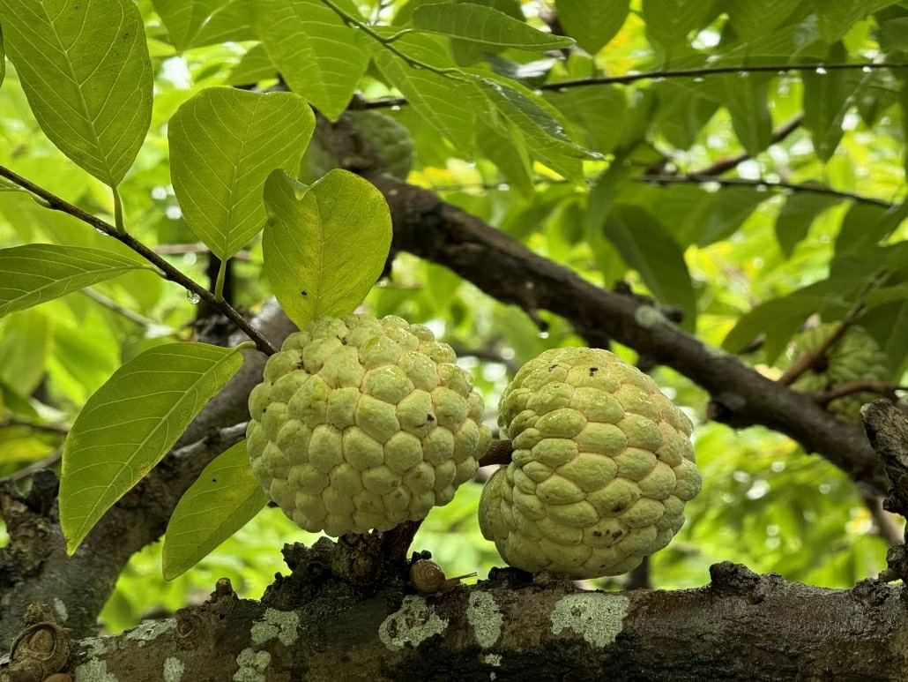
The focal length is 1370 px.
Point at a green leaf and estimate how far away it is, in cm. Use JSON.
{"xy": [134, 427], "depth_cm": 48.8}
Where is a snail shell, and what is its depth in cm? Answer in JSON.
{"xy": [432, 577], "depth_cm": 47.3}
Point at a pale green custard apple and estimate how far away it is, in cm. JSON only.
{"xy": [363, 425], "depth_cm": 45.0}
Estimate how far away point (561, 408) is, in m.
0.48
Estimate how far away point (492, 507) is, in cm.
50.3
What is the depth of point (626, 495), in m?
0.47
